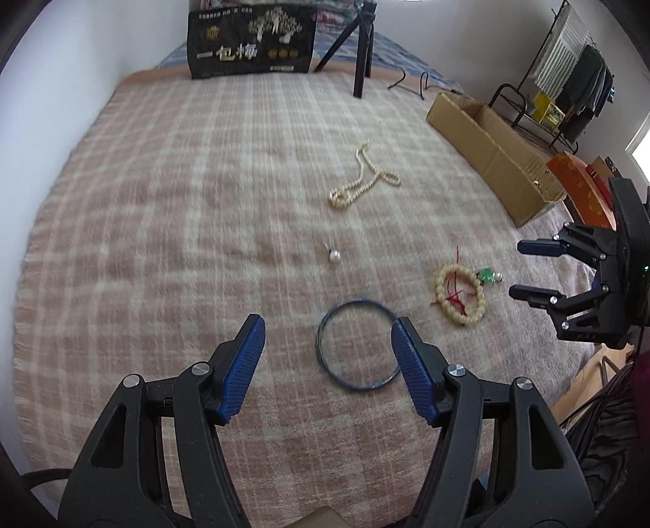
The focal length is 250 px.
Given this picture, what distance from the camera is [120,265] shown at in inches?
6.28

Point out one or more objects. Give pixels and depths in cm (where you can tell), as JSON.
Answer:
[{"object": "pink plaid blanket", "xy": [162, 227], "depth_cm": 18.4}, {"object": "clothes rack", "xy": [569, 81]}, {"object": "dark blue bangle", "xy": [358, 345]}]

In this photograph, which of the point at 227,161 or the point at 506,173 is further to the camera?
the point at 506,173

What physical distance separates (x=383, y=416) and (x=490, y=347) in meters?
0.12

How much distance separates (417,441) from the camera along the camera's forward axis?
142mm

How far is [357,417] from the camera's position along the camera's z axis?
0.15m

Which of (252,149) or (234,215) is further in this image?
(252,149)

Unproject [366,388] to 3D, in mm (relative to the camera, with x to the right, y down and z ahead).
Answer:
(29, 94, 159)

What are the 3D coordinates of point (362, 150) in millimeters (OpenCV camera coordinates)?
(44, -129, 283)

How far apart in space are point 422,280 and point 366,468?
0.16m

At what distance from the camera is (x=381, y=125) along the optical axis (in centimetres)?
32.7

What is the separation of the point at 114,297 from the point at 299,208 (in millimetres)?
181

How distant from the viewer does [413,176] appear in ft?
0.91

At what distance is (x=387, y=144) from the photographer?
30.2 centimetres

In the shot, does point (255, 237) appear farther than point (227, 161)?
No

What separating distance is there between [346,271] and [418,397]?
135mm

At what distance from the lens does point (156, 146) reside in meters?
0.23

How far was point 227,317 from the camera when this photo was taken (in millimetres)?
164
